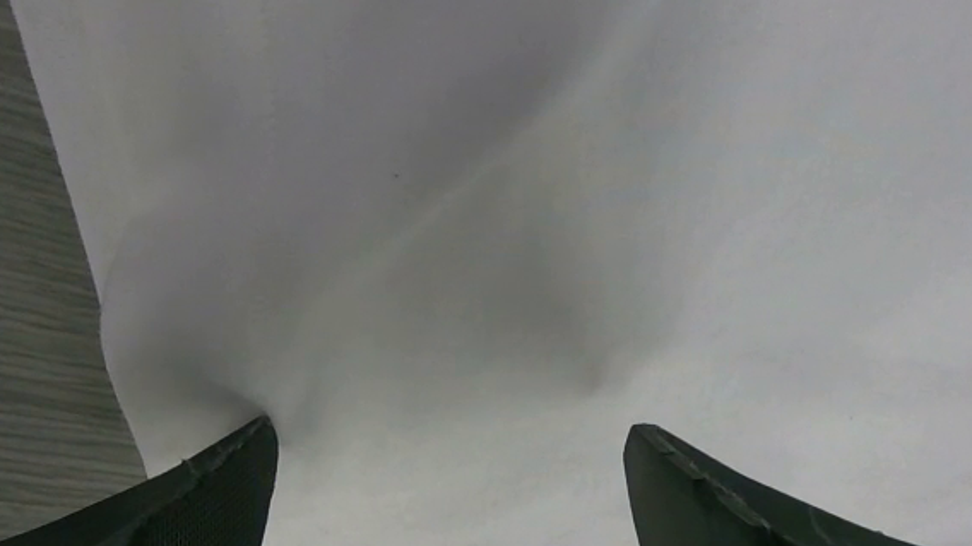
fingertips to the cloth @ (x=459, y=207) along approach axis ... 0.023 m.
